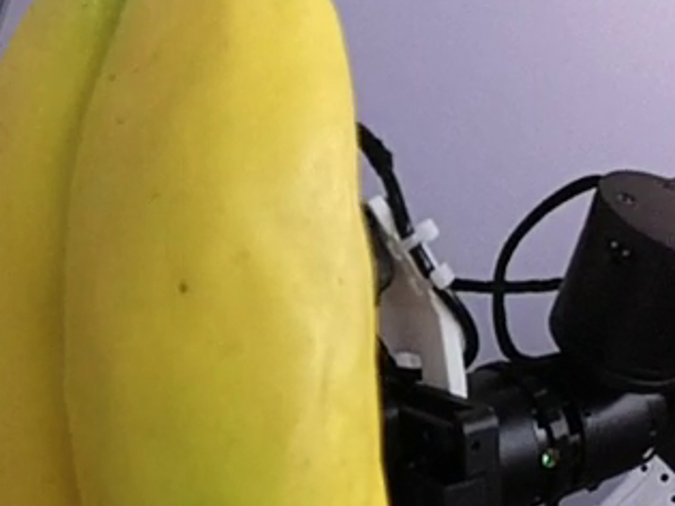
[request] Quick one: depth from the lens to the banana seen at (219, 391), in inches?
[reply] 2.5 in.
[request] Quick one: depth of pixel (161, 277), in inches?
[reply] 2.5 in.
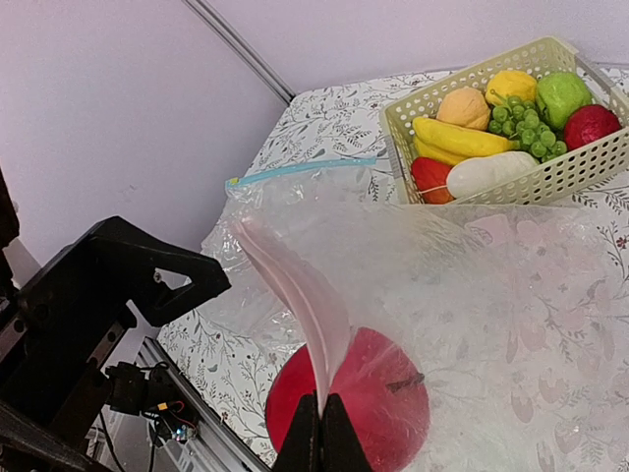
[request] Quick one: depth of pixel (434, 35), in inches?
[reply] 19.8 in.
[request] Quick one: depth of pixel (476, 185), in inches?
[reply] 12.3 in.
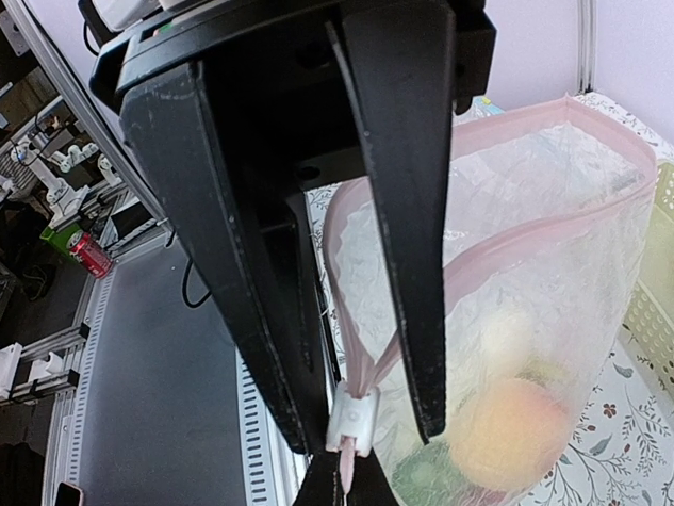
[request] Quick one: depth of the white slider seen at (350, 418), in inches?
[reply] 3.3 in.
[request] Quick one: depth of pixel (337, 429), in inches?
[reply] 3.2 in.
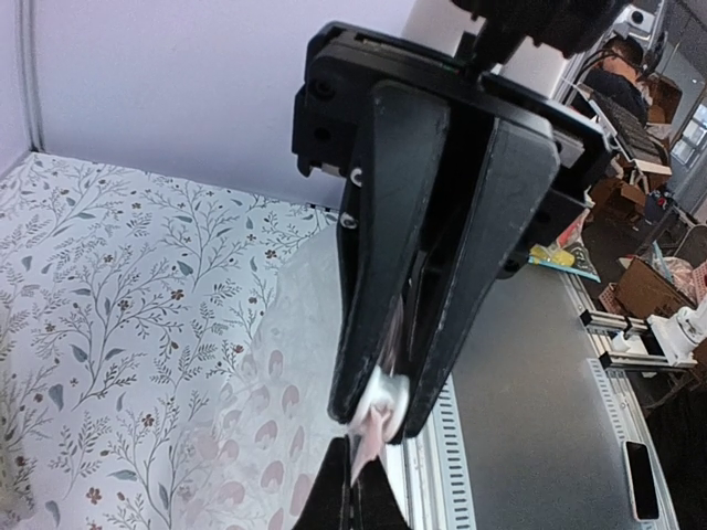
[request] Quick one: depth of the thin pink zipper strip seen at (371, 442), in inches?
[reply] 2.9 in.
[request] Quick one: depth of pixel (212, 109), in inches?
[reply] 24.2 in.
